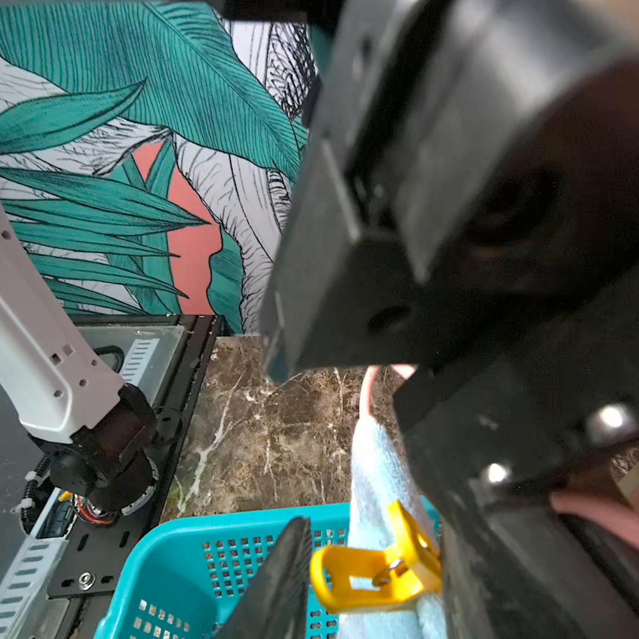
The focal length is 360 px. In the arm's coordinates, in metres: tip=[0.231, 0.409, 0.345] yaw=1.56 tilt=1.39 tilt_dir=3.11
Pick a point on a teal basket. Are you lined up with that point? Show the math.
Teal basket: at (193, 564)
Spot straight below the gripper: (373, 532)
Gap right in the picture ≈ -0.126 m
Gap up in the picture ≈ 0.086 m (measured in the arm's xy plane; from this camera angle, the point appears below the landing spot)
Picture right, in the arm's axes = (cos(yaw), sin(yaw)) = (cos(1.56), sin(1.56)) = (0.011, 1.000)
Picture up, in the arm's axes = (-sin(yaw), cos(yaw)) = (-1.000, 0.011)
Move = gap right · picture right + gap up · picture up = -0.126 · (0.011, 1.000) + 0.086 · (-1.000, 0.011) = (-0.087, -0.125) m
New position = tip + move = (0.231, 0.409) + (-0.087, -0.125) = (0.144, 0.284) m
Length of the move = √((-0.087)² + (-0.125)²) = 0.152 m
Lined up (within 0.02 m)? 0.152 ≥ 0.02, so no
